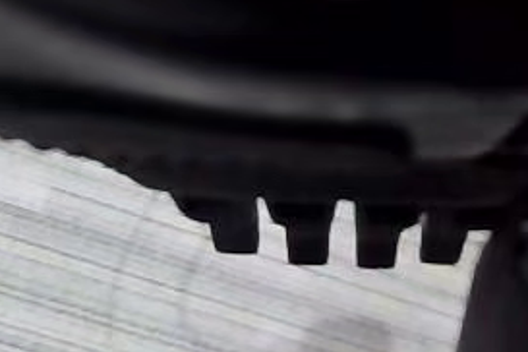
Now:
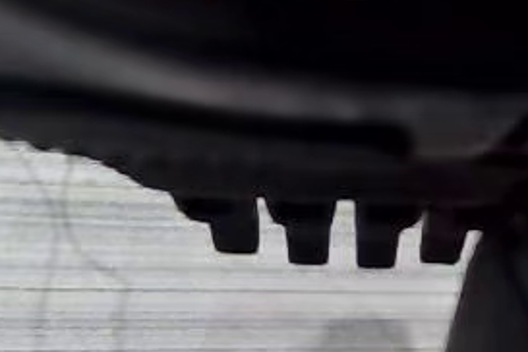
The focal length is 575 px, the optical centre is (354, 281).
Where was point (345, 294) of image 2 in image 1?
[427, 312]
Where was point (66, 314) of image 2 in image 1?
[175, 252]
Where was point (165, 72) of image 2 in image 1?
on the gripper
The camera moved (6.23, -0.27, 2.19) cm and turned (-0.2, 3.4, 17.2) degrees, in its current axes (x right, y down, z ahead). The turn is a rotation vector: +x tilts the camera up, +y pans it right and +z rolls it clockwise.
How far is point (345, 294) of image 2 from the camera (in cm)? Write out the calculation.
Match in image 1: (427, 312)
Lens distortion: small
Corrected for the turn = (427, 312) rotated by (0.2, -3.4, -17.2) degrees = (399, 292)
Disparity in x = 399 - 345 = 54 px
Pixels from centre = 399 - 354 = 45 px
Depth = (focal length × move right - pixels from centre × move ahead) / disparity = (575 × 6.23 - 45 × 2.19) / 54 = (3582.25 - 98.55) / 54 = 3483.7 / 54 = 64.5 cm
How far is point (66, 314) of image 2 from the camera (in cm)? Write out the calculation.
Match in image 1: (175, 252)
Lens distortion: small
Corrected for the turn = (175, 252) rotated by (0.2, -3.4, -17.2) degrees = (136, 310)
Disparity in x = 136 - 66 = 70 px
Pixels from centre = 136 - 354 = -218 px
Depth = (focal length × move right - pixels from centre × move ahead) / disparity = (575 × 6.23 - (-218) × 2.19) / 70 = (3582.25 - (-477.42)) / 70 = 4059.67 / 70 = 58.0 cm
